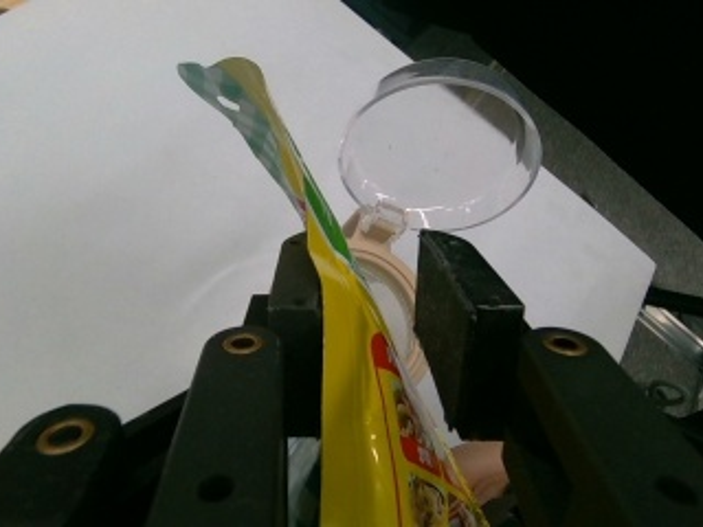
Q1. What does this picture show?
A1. A black gripper has a colourful packet between its jaws above a white surface, with an open container that has a clear round lid behind it.

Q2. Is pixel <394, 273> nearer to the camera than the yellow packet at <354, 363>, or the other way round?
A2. The yellow packet at <354, 363>, I think.

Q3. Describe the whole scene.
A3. Two black gripper jaws reach in from the bottom of the view, with a yellow, red and green packet standing between them. Behind it, a pale pinkish container with a clear round lid flipped open sits on a white surface. Beyond the edge of the surface there is a grey floor and a dark area at the upper right.

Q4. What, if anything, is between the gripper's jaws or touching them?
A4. A shiny yellow packet is between the jaws, resting against the left one.

